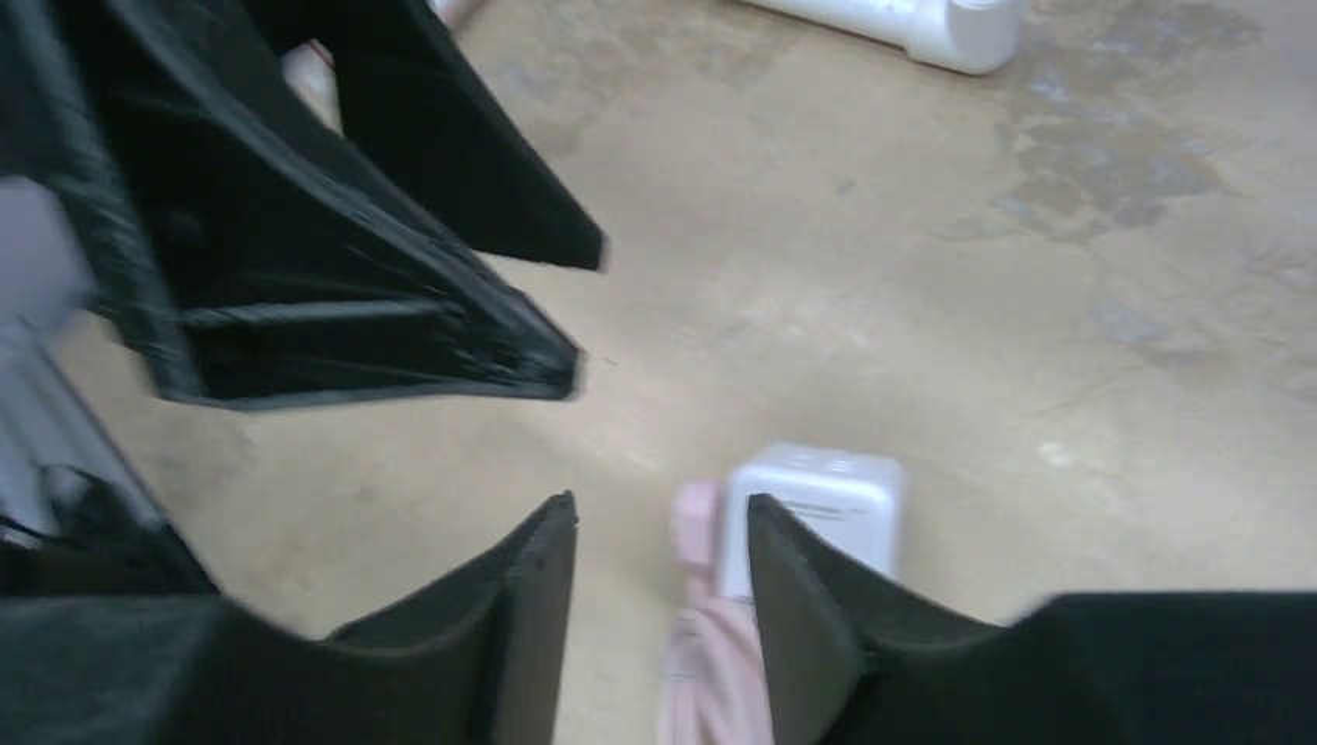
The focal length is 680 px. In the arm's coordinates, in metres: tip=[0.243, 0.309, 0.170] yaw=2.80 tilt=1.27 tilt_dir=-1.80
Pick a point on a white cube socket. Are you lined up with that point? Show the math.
White cube socket: at (839, 488)
Spot straight below the gripper: (791, 592)
Error right in the picture ≈ 0.030 m
Error up in the picture ≈ 0.022 m
Picture right, in the arm's axes = (cos(yaw), sin(yaw)) = (cos(2.80), sin(2.80)) = (-0.942, 0.335)
Picture up, in the arm's axes = (-sin(yaw), cos(yaw)) = (-0.335, -0.942)
Move = error right · picture right + error up · picture up = 0.030 · (-0.942, 0.335) + 0.022 · (-0.335, -0.942) = (-0.036, -0.011) m
Target = tip + move = (0.243, 0.309) + (-0.036, -0.011) = (0.207, 0.298) m
Length of the move = √((-0.036)² + (-0.011)²) = 0.038 m
Lined up (within 0.02 m)? 0.038 ≥ 0.02, so no
